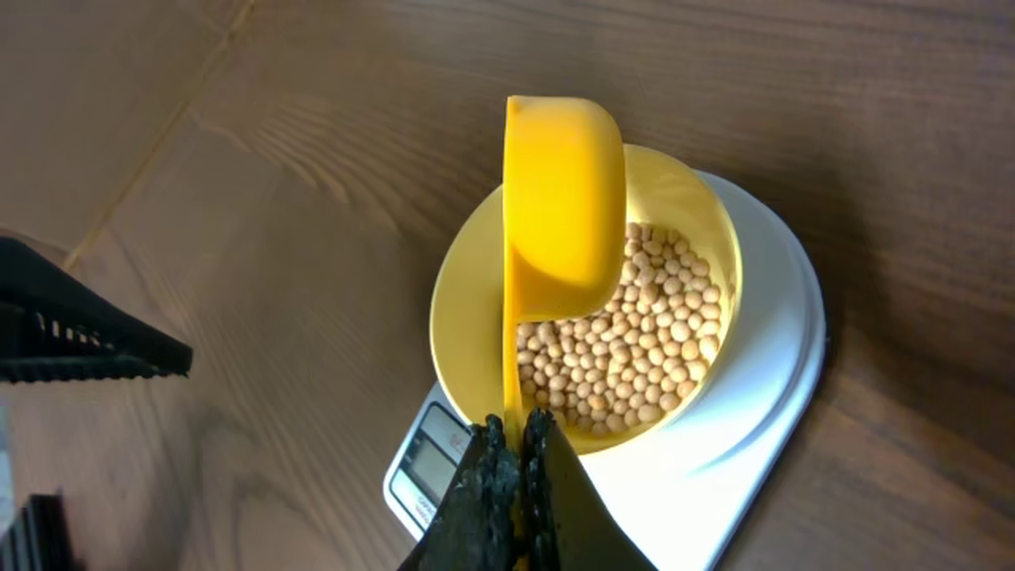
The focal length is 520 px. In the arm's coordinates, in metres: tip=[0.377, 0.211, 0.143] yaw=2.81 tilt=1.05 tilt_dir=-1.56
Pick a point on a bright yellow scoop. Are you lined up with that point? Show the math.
Bright yellow scoop: at (565, 189)
Going straight down, the gripper lands at: (671, 528)
Error right in the image ~ 0.017 m (as if seen from straight overhead; perspective puts the point's pixel left of the landing spot)
Error up in the image ~ 0.057 m
Image right, in the arm's axes = (cos(yaw), sin(yaw)) = (cos(2.81), sin(2.81)) = (-0.946, 0.326)
Image up, in the arm's axes = (-sin(yaw), cos(yaw)) = (-0.326, -0.946)
Move = error right * image right + error up * image up = 0.017 * (-0.946, 0.326) + 0.057 * (-0.326, -0.946) = (-0.035, -0.048) m
Target = tip + move = (0.377, 0.211) + (-0.035, -0.048) = (0.342, 0.163) m
Distance to move = sqrt((-0.035)**2 + (-0.048)**2) = 0.059 m
Lined up (within 0.02 m)? 0.059 >= 0.02, so no
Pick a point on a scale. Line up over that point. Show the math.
Scale: at (677, 481)
Going straight down, the gripper lands at: (671, 528)
Error right in the image ~ 0.005 m
Error up in the image ~ 0.016 m
Image right, in the arm's axes = (cos(yaw), sin(yaw)) = (cos(2.81), sin(2.81)) = (-0.946, 0.326)
Image up, in the arm's axes = (-sin(yaw), cos(yaw)) = (-0.326, -0.946)
Move = error right * image right + error up * image up = 0.005 * (-0.946, 0.326) + 0.016 * (-0.326, -0.946) = (-0.010, -0.014) m
Target = tip + move = (0.377, 0.211) + (-0.010, -0.014) = (0.367, 0.197) m
Distance to move = sqrt((-0.010)**2 + (-0.014)**2) = 0.017 m
Lined up before moving (within 0.02 m)? 0.017 < 0.02, so yes
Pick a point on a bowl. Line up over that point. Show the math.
Bowl: at (671, 200)
Going straight down, the gripper lands at: (671, 528)
Error right in the image ~ 0.029 m
Error up in the image ~ 0.104 m
Image right, in the arm's axes = (cos(yaw), sin(yaw)) = (cos(2.81), sin(2.81)) = (-0.946, 0.326)
Image up, in the arm's axes = (-sin(yaw), cos(yaw)) = (-0.326, -0.946)
Move = error right * image right + error up * image up = 0.029 * (-0.946, 0.326) + 0.104 * (-0.326, -0.946) = (-0.061, -0.089) m
Target = tip + move = (0.377, 0.211) + (-0.061, -0.089) = (0.316, 0.122) m
Distance to move = sqrt((-0.061)**2 + (-0.089)**2) = 0.108 m
Lined up before moving (within 0.02 m)? 0.108 >= 0.02, so no
